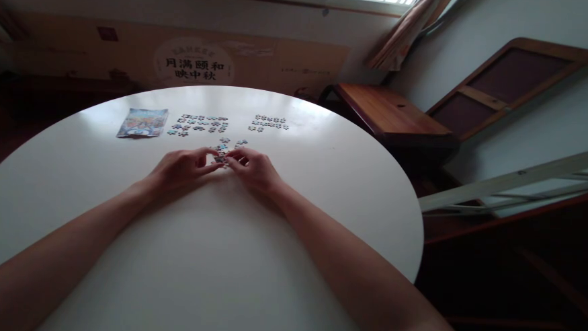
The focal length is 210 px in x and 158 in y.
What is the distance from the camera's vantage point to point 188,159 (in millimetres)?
333

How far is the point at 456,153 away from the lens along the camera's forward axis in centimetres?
131.2

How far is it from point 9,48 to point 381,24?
228.6 cm

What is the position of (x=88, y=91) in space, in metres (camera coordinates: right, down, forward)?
(-1.493, -0.689, 1.223)

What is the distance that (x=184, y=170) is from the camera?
331 millimetres

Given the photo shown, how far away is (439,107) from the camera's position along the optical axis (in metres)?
1.379

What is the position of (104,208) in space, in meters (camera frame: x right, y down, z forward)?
(-0.250, 0.077, 0.259)

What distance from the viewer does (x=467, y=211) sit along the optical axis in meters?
1.414

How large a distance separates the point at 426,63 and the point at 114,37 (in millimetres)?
1960

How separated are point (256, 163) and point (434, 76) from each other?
1.543m

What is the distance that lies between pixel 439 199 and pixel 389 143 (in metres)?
0.388

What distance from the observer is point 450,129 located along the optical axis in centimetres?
129.8

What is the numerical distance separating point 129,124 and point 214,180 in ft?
0.940

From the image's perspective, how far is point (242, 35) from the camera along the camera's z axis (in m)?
1.149

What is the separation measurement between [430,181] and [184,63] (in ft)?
6.032

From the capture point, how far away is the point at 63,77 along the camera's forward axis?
1.076 metres

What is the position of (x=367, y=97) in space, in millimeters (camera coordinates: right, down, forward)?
(461, -581, 1380)

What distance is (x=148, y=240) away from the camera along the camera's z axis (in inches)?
11.53
